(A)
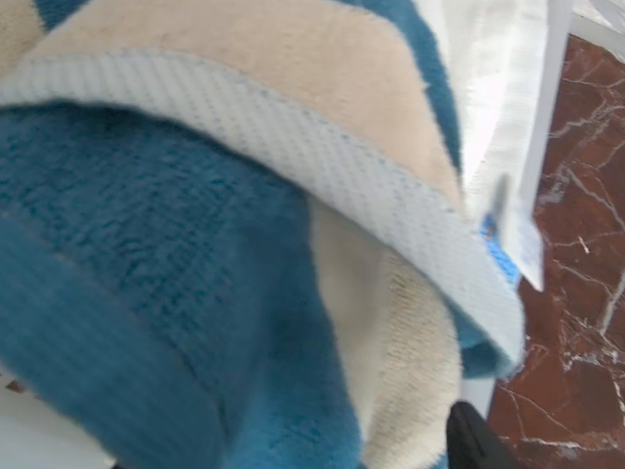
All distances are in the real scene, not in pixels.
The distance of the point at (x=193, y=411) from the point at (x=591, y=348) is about 33.6 cm.
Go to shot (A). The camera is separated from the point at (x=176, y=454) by 6.9 cm.
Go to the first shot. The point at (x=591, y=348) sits 32.8 cm from the camera.
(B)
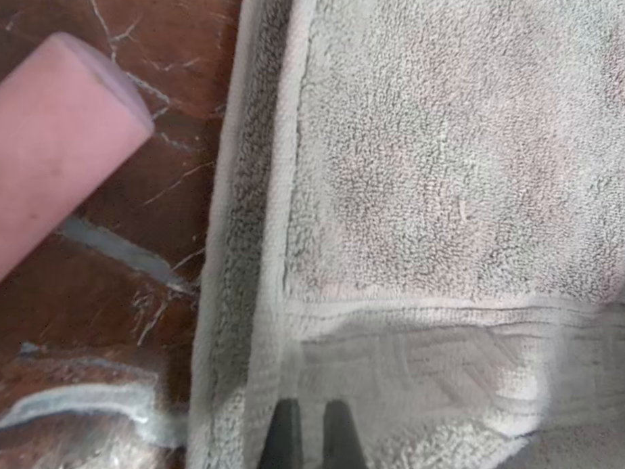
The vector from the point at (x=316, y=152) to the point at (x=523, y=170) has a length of 8.5 cm.
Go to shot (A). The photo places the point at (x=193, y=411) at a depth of 7.2 cm.
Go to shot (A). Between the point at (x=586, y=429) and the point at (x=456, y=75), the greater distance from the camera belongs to the point at (x=586, y=429).
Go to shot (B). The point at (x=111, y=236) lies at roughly 11.8 cm from the camera.
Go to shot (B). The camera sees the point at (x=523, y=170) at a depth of 16.8 cm.
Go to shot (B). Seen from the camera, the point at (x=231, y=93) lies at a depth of 12.6 cm.
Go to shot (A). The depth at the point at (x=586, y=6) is 36.8 cm.
